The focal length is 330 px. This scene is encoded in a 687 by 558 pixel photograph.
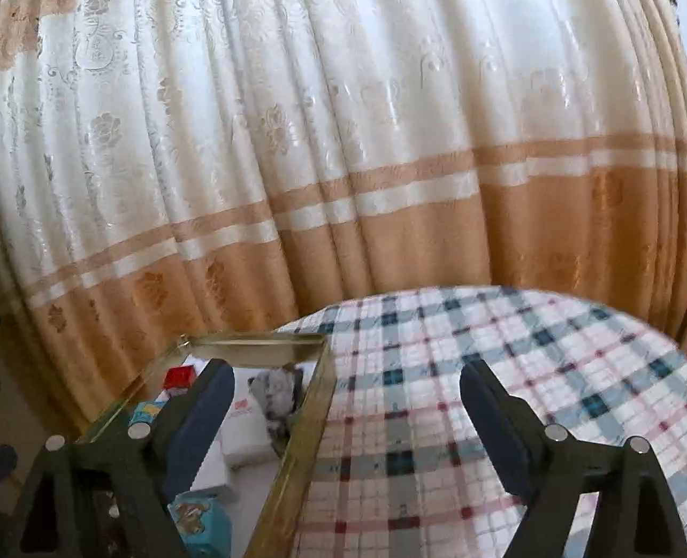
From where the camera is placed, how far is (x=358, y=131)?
430mm

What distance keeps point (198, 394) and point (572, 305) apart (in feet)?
1.263

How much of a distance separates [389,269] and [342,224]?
0.098 metres

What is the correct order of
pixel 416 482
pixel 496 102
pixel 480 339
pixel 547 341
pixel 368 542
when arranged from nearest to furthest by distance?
1. pixel 368 542
2. pixel 416 482
3. pixel 547 341
4. pixel 480 339
5. pixel 496 102

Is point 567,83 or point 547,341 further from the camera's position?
point 567,83

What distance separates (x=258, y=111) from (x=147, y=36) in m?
0.273

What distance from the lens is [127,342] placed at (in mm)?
642

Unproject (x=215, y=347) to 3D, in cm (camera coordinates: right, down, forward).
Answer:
(-15.2, 8.2, 36.6)

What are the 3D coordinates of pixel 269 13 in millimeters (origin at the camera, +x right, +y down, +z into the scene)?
(-114, -406, 374)

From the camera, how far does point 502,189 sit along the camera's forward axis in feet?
1.487

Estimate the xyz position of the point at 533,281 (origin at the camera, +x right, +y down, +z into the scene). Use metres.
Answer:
(0.327, 0.005, 0.500)

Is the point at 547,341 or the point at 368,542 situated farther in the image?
the point at 547,341

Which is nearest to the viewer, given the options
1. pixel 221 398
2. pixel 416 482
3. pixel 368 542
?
pixel 221 398

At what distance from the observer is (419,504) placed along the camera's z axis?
0.178 m

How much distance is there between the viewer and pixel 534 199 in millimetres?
512

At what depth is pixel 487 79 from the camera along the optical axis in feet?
1.285

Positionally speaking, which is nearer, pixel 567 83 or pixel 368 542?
pixel 368 542

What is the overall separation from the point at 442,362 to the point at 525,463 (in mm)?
265

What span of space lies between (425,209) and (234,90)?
1.127 feet

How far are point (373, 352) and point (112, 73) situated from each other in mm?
718

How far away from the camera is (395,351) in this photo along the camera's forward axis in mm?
354

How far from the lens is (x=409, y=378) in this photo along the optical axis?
308 mm

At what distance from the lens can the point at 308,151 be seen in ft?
1.517
